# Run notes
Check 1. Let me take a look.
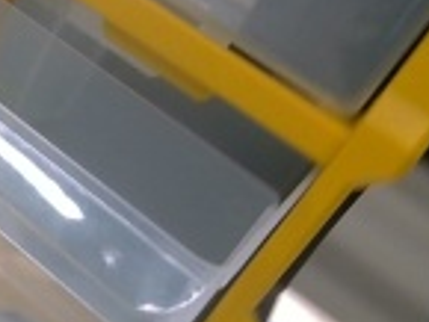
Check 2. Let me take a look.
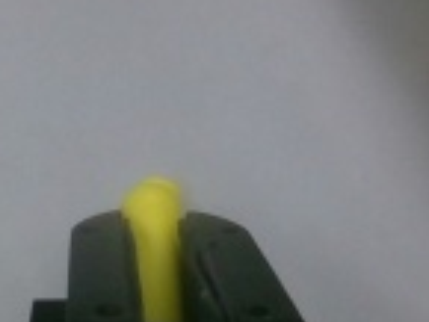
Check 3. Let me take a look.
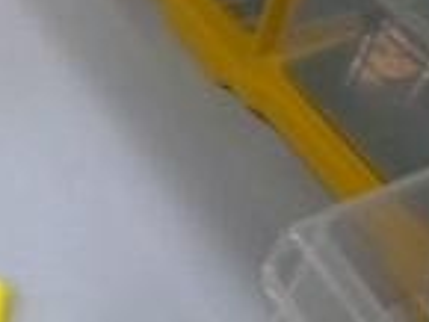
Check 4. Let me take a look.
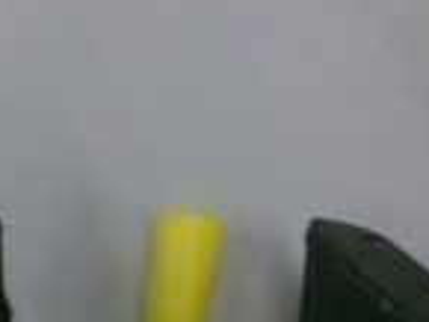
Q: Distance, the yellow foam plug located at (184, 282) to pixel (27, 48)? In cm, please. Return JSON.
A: {"value_cm": 6.0}
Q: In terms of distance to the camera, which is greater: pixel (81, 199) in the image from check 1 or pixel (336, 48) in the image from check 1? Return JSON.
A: {"value": "pixel (336, 48) in the image from check 1"}
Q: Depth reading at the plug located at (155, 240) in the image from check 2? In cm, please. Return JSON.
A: {"value_cm": 8.9}
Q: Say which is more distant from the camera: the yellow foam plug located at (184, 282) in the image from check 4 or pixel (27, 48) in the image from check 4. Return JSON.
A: {"value": "pixel (27, 48) in the image from check 4"}
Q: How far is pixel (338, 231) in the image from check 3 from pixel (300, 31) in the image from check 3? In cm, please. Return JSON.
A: {"value_cm": 14.9}
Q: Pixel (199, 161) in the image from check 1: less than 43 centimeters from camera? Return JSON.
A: {"value": true}
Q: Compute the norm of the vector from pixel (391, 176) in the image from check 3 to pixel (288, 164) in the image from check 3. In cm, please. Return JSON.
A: {"value_cm": 4.8}
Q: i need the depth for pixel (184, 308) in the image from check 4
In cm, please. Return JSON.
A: {"value_cm": 10.6}
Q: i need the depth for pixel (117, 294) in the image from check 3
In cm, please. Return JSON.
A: {"value_cm": 23.6}
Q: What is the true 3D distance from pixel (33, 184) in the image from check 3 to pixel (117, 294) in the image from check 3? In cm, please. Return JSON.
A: {"value_cm": 6.2}
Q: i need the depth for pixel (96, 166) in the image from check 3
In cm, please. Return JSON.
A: {"value_cm": 27.4}
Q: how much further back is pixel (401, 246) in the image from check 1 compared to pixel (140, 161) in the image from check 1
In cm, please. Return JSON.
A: {"value_cm": 123.8}
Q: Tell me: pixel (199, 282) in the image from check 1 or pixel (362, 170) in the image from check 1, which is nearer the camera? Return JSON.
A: {"value": "pixel (199, 282) in the image from check 1"}
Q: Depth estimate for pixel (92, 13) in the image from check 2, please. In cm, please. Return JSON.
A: {"value_cm": 21.8}
